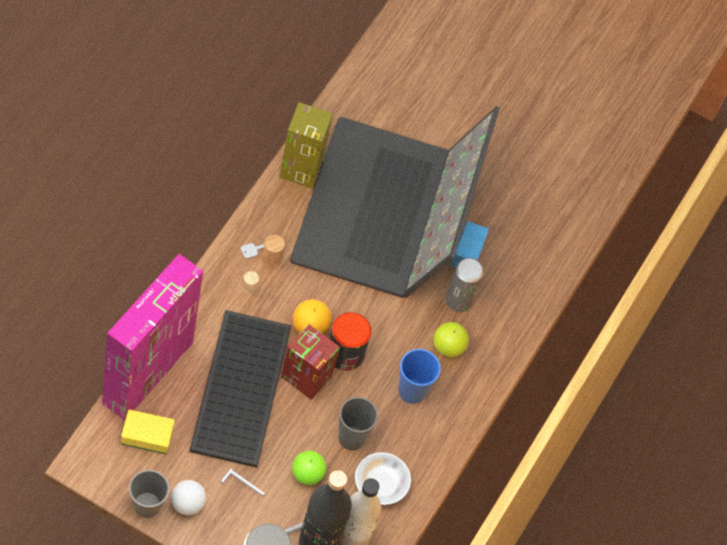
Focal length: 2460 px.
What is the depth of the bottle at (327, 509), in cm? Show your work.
True size ≈ 7.5 cm
Edges: (308, 504), (349, 516)
Apparent size = √((349 - 308)² + (516 - 504)²) = 43 px
Depth = focal length · true size / apparent size = 2460 · 7.5 / 43 = 429.1 cm
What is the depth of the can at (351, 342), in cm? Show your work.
True size ≈ 7.1 cm
Edges: (330, 336), (366, 346)
Apparent size = √((366 - 330)² + (346 - 336)²) = 37 px
Depth = focal length · true size / apparent size = 2460 · 7.1 / 37 = 472.1 cm
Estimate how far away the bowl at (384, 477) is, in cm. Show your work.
True size ≈ 10.2 cm
Edges: (360, 462), (407, 491)
Apparent size = √((407 - 360)² + (491 - 462)²) = 55 px
Depth = focal length · true size / apparent size = 2460 · 10.2 / 55 = 456.2 cm
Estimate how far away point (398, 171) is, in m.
4.90
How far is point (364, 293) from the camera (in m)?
4.78
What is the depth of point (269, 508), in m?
4.55
